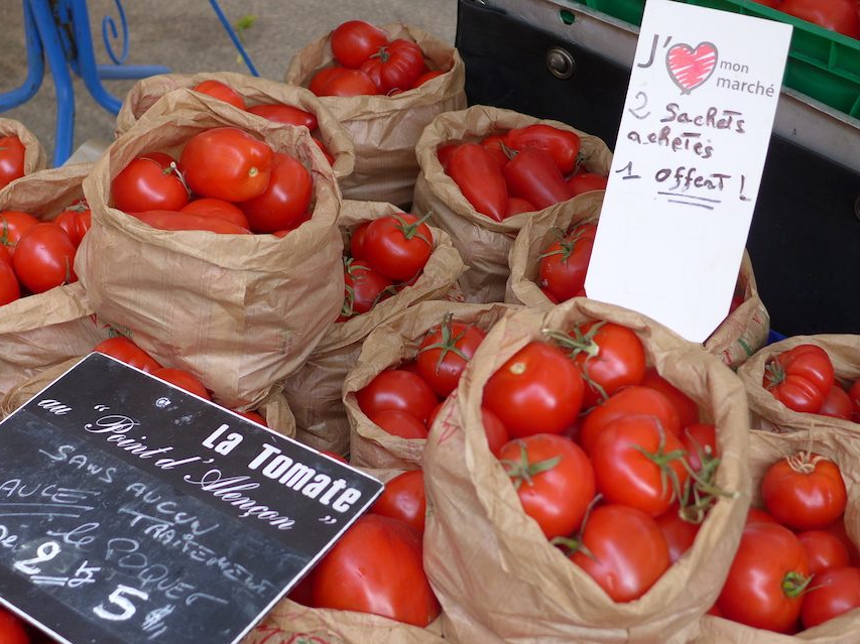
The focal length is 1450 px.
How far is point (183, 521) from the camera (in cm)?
105.8
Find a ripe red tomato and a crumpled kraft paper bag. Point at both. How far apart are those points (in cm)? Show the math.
Ripe red tomato: at (377, 572), depth ≈ 104.4 cm
Crumpled kraft paper bag: at (215, 272), depth ≈ 116.1 cm
Offset across the image ≈ 25.5 cm
Depth offset = 116.1 − 104.4 = 11.7 cm
Distance = √(offset across the image² + depth offset²) = √(25.5² + 11.7²) = 28.1 cm
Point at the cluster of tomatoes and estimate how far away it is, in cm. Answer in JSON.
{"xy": [603, 454], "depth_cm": 95.8}
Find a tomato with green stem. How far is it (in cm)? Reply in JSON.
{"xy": [766, 578], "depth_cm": 101.2}
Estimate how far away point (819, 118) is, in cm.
128.9
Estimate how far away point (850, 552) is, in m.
1.099
